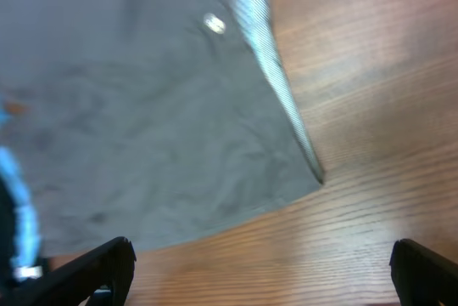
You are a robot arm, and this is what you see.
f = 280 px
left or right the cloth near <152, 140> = left
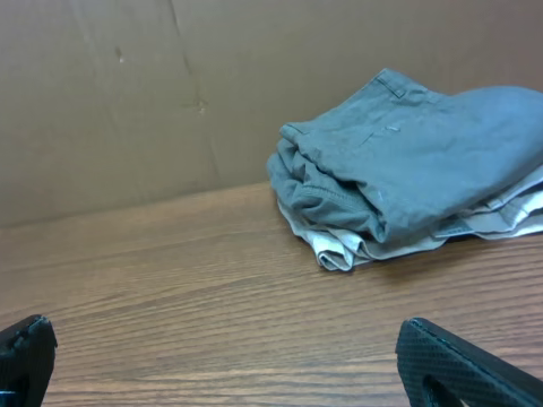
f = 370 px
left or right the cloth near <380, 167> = right
